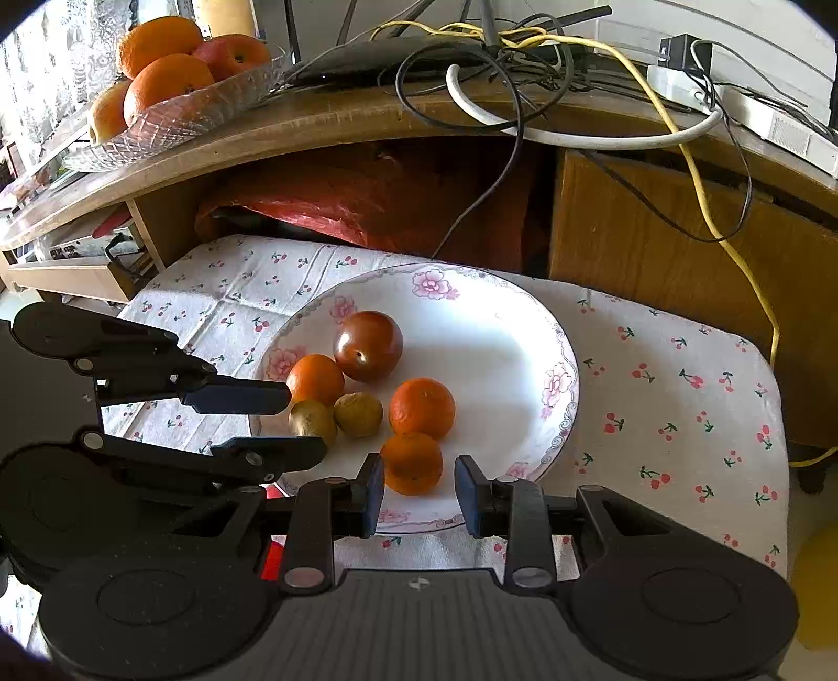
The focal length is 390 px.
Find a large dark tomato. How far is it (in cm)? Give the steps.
Location: (367, 341)
Edge pixels: (357, 379), (379, 312)
Size in pixels = √((379 − 357)² + (379 − 312)²) = 71 px
True size ≈ 4.1 cm
Depth = focal length × true size ÷ size in pixels = 390 × 4.1 ÷ 71 = 22.5 cm
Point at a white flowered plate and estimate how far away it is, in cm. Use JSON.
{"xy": [478, 334], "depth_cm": 24.8}
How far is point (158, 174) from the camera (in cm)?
23.6
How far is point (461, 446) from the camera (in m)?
0.202
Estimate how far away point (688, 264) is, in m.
0.217
